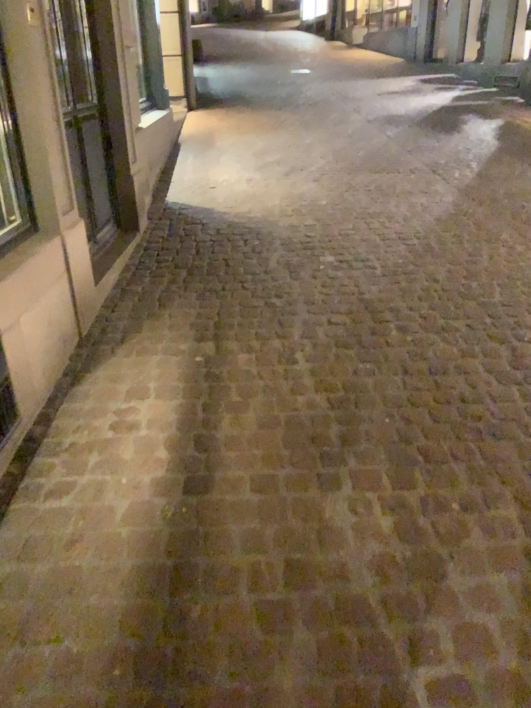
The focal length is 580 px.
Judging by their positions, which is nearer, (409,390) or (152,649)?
(152,649)

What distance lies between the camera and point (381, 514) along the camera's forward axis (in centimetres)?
169

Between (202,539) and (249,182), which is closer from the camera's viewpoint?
(202,539)

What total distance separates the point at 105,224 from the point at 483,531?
2582mm

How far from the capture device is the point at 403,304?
2877 millimetres

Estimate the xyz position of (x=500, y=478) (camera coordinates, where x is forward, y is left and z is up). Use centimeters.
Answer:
(181, -73, -41)

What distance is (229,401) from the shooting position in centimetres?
219

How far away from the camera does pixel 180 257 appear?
3449mm

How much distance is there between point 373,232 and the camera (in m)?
3.80

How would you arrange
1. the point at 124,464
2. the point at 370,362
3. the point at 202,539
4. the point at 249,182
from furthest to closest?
1. the point at 249,182
2. the point at 370,362
3. the point at 124,464
4. the point at 202,539

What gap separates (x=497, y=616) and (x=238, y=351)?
1.43 meters

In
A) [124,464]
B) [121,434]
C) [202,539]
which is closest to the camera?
[202,539]

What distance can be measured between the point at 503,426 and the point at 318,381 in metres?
0.69

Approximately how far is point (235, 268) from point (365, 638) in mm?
2279

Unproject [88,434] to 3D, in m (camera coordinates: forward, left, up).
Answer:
(2.02, 0.61, -0.30)

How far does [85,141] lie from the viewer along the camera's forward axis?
10.5 ft

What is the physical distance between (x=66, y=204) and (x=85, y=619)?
1.65m

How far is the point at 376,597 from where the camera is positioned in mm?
1450

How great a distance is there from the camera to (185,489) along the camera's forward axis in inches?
70.2

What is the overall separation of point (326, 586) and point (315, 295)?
173cm

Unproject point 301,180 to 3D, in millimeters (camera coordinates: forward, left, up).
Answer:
(4852, -308, 1382)

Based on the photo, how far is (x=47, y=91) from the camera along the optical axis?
88.7 inches
